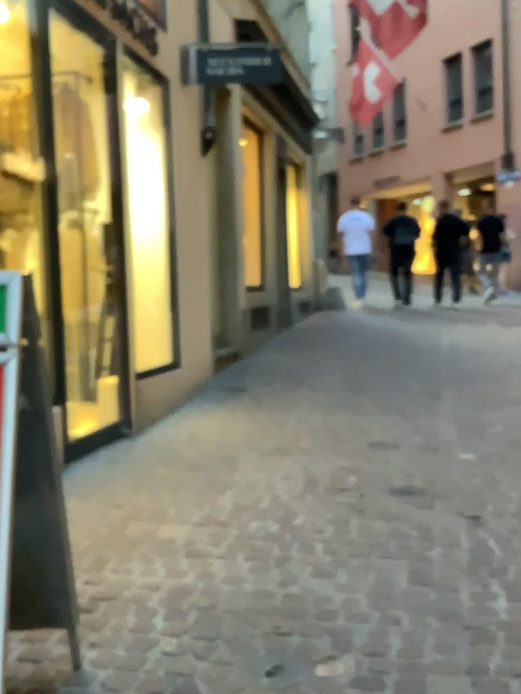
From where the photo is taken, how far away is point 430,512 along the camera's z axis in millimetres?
3987

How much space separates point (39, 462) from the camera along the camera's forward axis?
7.99ft

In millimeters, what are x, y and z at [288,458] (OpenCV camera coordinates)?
(156, 605, 4949)

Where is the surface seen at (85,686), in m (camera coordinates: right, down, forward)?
(-0.48, 0.94, 2.54)

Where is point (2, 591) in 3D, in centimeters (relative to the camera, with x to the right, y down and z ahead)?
(-59, 56, 211)

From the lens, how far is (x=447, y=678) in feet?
8.35

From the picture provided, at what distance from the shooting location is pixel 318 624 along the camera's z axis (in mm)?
2907

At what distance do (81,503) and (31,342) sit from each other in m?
2.02

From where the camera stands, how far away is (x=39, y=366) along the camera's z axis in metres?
2.39

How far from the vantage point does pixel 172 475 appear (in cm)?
463

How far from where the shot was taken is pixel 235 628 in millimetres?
2885

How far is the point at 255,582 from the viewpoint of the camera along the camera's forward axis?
10.6ft

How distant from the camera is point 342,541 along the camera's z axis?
11.9ft
